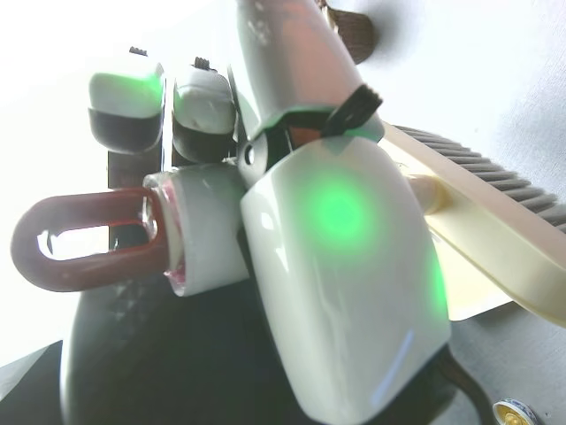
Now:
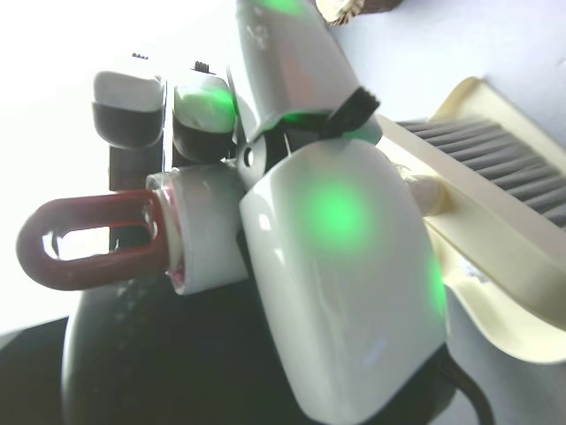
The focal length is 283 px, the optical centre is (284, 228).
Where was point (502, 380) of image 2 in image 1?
[452, 335]
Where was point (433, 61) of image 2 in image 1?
[399, 113]
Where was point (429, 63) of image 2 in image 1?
[395, 113]
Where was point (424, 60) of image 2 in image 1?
[392, 110]
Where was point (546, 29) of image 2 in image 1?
[473, 111]
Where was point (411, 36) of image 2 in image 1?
[382, 89]
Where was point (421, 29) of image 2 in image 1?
[389, 86]
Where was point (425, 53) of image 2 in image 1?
[393, 105]
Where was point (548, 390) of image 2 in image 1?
[480, 340]
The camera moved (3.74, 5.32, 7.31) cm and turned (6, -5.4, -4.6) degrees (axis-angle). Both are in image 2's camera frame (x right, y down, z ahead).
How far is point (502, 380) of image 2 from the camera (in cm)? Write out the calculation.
Match in image 1: (452, 335)
Lens distortion: too large to triangulate
Estimated depth ≈ 22.9 cm
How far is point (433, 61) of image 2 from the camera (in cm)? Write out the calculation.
Match in image 1: (399, 113)
Lens distortion: too large to triangulate
Estimated depth ≈ 21.6 cm
